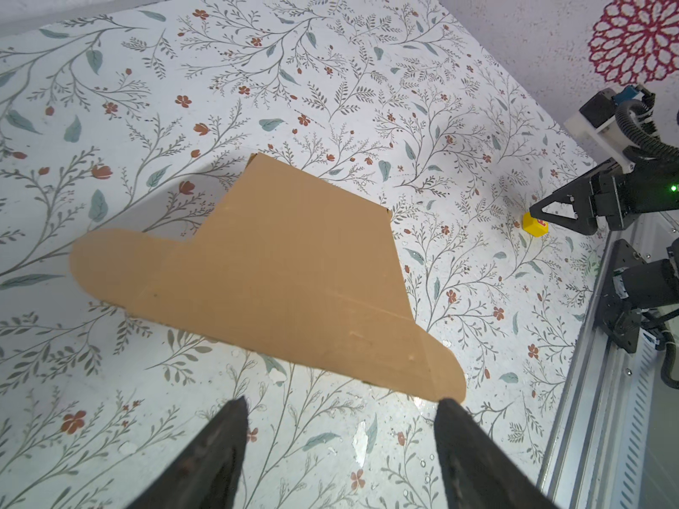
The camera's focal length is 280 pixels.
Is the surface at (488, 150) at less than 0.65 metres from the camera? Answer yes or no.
yes
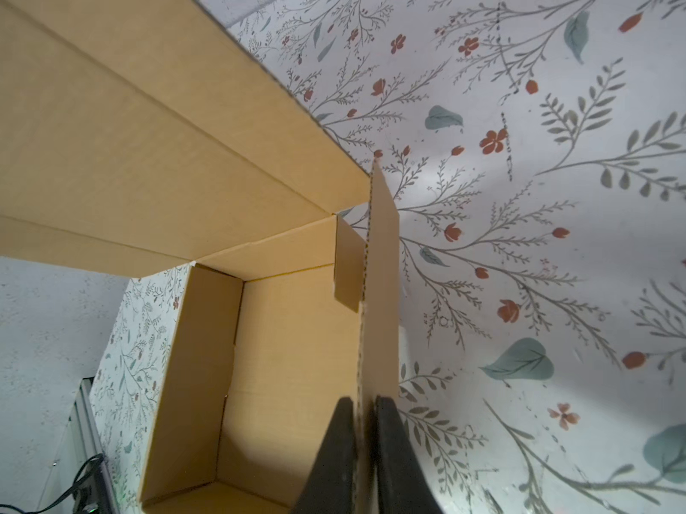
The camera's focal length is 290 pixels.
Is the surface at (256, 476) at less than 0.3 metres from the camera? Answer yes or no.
yes
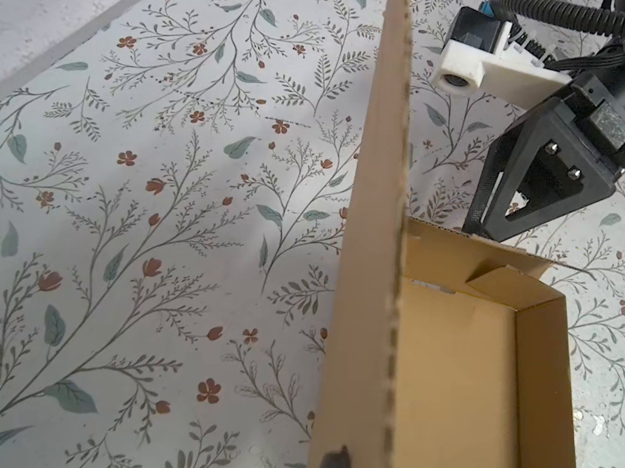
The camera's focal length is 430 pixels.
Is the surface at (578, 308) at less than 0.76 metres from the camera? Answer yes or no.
yes
